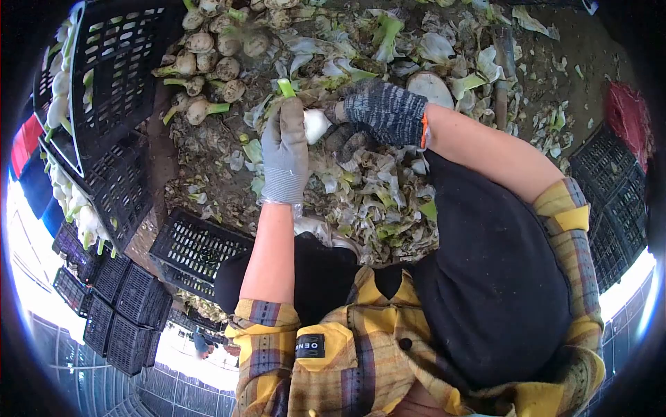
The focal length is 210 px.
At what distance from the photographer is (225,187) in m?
0.60

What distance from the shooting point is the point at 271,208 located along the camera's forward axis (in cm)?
24.5

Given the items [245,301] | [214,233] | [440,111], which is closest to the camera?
[440,111]

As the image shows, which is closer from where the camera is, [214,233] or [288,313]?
[288,313]

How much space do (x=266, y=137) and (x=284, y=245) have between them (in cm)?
13.4

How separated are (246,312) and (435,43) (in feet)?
1.73

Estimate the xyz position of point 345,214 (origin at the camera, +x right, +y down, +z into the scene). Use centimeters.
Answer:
(2.7, 2.0, 53.6)

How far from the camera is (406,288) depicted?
1.003 ft

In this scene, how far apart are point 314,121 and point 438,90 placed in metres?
0.25

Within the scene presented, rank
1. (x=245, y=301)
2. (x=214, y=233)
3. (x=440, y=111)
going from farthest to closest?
(x=214, y=233), (x=245, y=301), (x=440, y=111)

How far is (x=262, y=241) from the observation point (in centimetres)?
25.0

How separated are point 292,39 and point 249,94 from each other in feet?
0.51

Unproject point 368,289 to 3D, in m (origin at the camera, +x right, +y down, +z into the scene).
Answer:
(0.060, 0.148, 0.360)

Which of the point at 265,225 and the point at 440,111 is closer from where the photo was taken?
the point at 440,111

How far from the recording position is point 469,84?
0.28 m

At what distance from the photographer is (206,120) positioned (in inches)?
17.64

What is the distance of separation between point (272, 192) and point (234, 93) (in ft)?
0.90

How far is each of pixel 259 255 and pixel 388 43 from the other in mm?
388

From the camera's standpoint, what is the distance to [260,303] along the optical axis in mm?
241

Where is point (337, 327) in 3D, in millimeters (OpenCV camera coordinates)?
(3, 128, 202)

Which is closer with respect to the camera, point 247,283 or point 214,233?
point 247,283

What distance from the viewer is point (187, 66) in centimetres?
27.0

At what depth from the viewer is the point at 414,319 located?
0.671 feet
